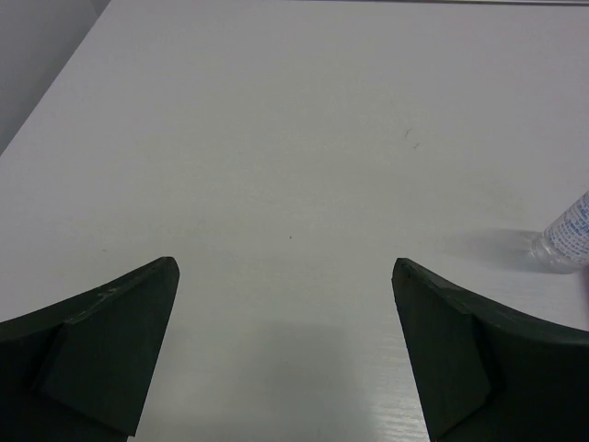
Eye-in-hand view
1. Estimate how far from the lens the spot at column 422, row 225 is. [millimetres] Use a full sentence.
The spot at column 422, row 225 has a depth from the camera of 258 millimetres.
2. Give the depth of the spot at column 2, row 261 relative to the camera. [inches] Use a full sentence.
Along the camera's viewing axis, the spot at column 2, row 261 is 10.1 inches out.
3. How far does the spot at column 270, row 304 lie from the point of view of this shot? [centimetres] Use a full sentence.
The spot at column 270, row 304 has a depth from the camera of 23.0 centimetres.
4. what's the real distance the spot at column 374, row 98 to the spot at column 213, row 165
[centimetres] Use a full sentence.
The vector from the spot at column 374, row 98 to the spot at column 213, row 165 has a length of 16.3 centimetres.
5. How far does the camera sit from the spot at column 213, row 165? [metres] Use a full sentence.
The distance between the lens and the spot at column 213, row 165 is 0.297 metres.
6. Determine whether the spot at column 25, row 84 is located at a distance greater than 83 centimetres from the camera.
No
